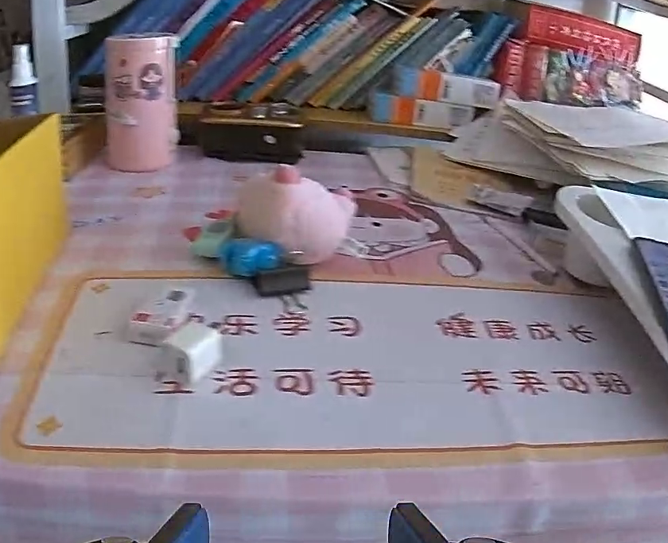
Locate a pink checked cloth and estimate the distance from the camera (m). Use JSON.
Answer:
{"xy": [317, 483], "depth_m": 0.289}

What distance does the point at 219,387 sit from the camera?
0.35 metres

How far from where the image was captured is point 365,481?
0.967 ft

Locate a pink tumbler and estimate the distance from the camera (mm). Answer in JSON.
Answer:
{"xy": [140, 102], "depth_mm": 630}

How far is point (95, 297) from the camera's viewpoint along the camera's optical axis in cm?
42.0

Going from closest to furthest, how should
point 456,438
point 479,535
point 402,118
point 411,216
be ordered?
point 479,535, point 456,438, point 411,216, point 402,118

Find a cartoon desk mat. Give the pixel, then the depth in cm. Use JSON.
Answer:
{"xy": [357, 364], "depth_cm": 38.1}

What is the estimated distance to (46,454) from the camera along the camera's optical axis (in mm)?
281

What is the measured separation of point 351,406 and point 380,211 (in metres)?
0.31

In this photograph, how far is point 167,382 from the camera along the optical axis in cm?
34.5

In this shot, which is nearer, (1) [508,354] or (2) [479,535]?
(2) [479,535]

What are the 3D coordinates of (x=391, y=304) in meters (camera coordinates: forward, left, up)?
(0.455, -0.044, -0.024)

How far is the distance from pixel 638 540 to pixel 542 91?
2.317 ft

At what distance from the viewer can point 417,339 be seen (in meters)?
0.42

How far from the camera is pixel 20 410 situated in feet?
1.01

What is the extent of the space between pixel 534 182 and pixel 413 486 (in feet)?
1.79

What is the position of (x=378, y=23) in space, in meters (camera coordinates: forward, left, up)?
(0.806, -0.067, 0.360)

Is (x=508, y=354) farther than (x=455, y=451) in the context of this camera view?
Yes

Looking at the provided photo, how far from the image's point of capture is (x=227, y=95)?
836 millimetres

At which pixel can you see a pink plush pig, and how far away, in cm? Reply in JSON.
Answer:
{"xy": [293, 213], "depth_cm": 44.7}

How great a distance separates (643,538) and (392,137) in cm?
63.4
